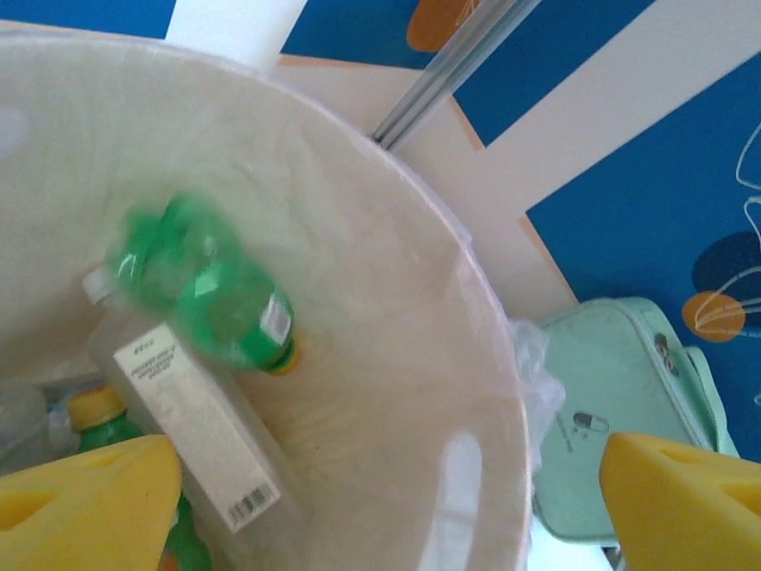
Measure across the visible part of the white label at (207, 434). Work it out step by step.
Actual size ≈ 12.5 cm
Edge pixels: (142, 336), (260, 513)
Apparent size = √((260 - 142)² + (513 - 336)²) = 213 px
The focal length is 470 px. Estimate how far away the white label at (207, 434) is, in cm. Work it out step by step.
Depth = focal length × actual size / apparent size = 470 × 12.5 / 213 = 27.6 cm
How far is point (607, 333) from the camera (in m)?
0.511
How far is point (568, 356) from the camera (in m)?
0.547
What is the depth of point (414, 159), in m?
0.767
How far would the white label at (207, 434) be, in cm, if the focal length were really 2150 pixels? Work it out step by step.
Depth = focal length × actual size / apparent size = 2150 × 12.5 / 213 = 126.2 cm
